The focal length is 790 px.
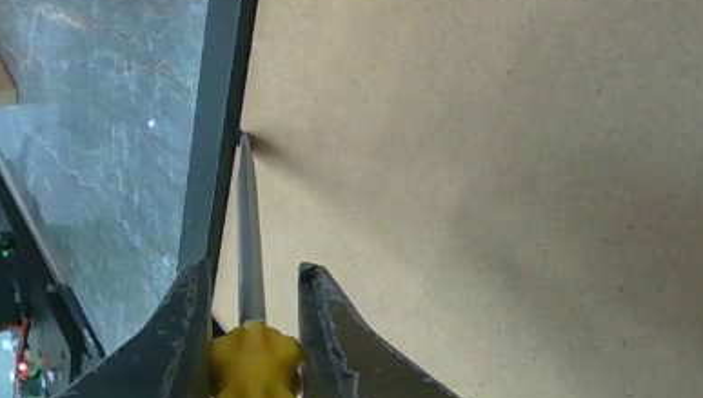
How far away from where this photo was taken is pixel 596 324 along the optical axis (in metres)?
0.139

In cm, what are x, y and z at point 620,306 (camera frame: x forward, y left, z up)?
(13.4, -4.4, -1.8)

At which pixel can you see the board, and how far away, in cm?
[685, 119], 12.0 cm

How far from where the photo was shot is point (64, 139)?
41.9 centimetres

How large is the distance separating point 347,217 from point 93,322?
28.5 cm

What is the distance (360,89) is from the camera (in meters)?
0.179

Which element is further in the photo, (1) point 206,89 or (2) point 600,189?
(1) point 206,89

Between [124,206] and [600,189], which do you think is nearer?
[600,189]

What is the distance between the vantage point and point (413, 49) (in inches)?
6.40

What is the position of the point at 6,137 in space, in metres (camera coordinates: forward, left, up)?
(0.522, 0.240, 0.043)

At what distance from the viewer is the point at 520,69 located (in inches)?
5.58

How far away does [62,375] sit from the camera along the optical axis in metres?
0.457

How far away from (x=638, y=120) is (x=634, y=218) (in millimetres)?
16

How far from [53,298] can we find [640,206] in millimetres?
405

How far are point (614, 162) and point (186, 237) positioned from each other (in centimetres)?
20.6

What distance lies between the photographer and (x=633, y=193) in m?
0.129

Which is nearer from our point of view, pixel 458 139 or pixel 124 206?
pixel 458 139

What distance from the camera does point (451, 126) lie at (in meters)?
0.158
